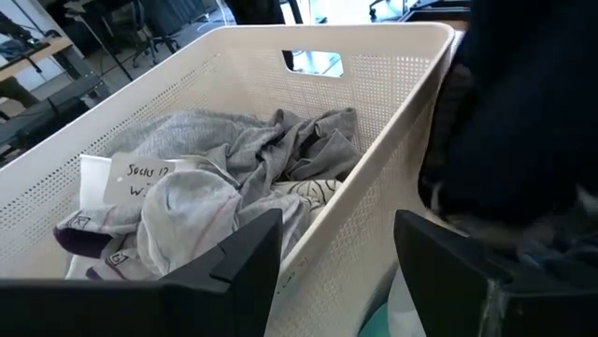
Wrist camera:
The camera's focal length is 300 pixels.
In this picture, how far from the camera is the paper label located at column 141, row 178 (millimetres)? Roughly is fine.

The image puts the paper label located at column 141, row 178 at a depth of 209 millimeters.

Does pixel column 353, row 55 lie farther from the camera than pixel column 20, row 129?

no

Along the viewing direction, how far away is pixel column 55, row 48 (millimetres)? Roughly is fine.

The distance from the camera to pixel column 55, row 48 comes out to 2062 millimeters.

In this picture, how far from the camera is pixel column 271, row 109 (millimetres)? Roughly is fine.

The z-distance from the camera to pixel column 271, row 109 is 396 millimeters.

